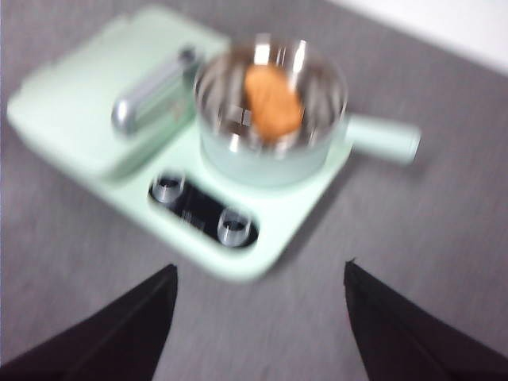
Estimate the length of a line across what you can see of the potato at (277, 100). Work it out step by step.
Physical size ≈ 5.3 cm
Endpoints: (248, 107), (297, 97)
Apparent size = sqrt((297 - 248)^2 + (107 - 97)^2) = 50 px
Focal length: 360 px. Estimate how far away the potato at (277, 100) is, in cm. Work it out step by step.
Distance from the camera = focal length * physical size / apparent size = 360 * 5.3 / 50 = 38.2 cm
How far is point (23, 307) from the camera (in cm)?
37.8
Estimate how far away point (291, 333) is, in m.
0.380
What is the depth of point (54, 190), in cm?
44.5
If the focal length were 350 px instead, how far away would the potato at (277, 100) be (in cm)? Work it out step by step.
Distance from the camera = focal length * physical size / apparent size = 350 * 5.3 / 50 = 37.1 cm
